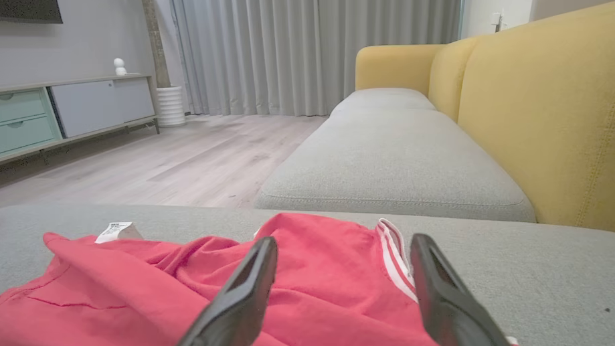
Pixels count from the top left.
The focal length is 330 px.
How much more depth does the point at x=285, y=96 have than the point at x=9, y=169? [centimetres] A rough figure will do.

165 cm

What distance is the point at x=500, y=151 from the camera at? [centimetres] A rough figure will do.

86 cm

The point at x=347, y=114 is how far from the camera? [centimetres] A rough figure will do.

138 cm

